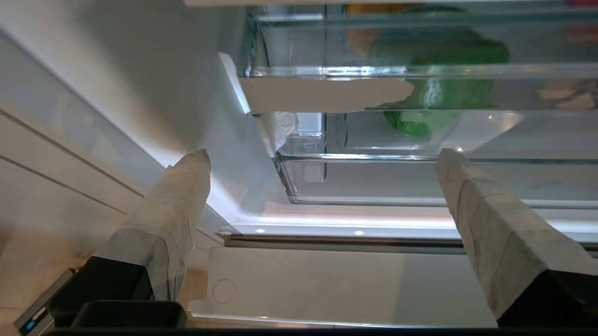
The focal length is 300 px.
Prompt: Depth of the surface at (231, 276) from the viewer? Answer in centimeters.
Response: Roughly 27.6 cm from the viewpoint.

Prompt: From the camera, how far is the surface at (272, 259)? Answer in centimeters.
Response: Approximately 28.4 cm.

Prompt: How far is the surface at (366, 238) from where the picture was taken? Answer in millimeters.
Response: I'd estimate 284 mm.

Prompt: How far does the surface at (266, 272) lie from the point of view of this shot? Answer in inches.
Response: 10.9 in from the camera.

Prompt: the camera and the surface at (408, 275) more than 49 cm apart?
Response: No.

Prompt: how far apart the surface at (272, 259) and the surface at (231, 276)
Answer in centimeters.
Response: roughly 4.0 cm

